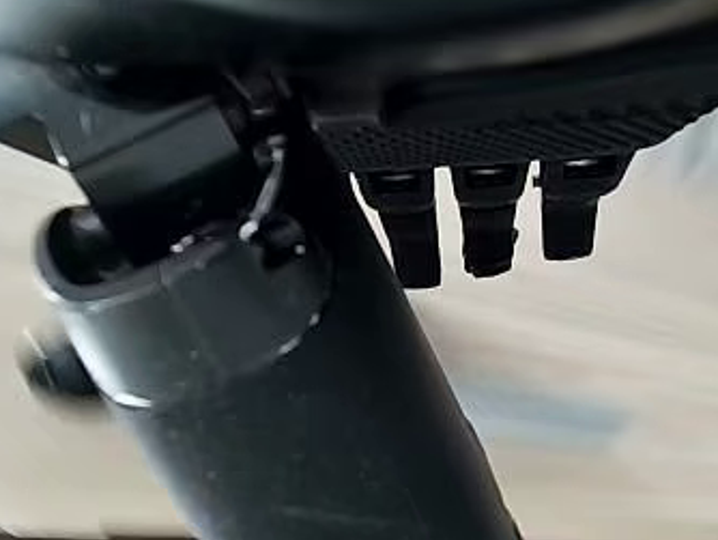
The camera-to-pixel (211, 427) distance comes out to 6.6 cm.
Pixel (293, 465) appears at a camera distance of 6.9 cm.
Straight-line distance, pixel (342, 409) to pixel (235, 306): 1.6 cm.
